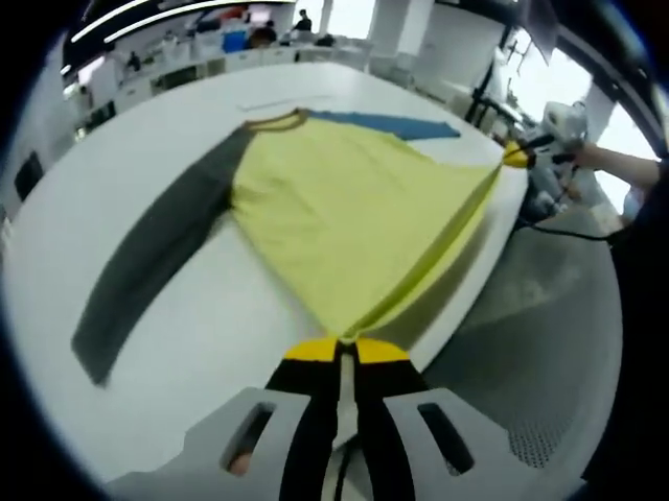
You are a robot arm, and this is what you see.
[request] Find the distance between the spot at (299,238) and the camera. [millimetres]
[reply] ~225 mm.
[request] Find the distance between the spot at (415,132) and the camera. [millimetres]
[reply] ~460 mm.
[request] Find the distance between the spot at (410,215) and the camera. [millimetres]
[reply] ~263 mm.
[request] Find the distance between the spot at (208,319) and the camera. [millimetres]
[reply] ~162 mm.
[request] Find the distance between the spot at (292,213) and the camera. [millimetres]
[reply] ~243 mm.
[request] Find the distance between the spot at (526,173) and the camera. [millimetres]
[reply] ~533 mm.
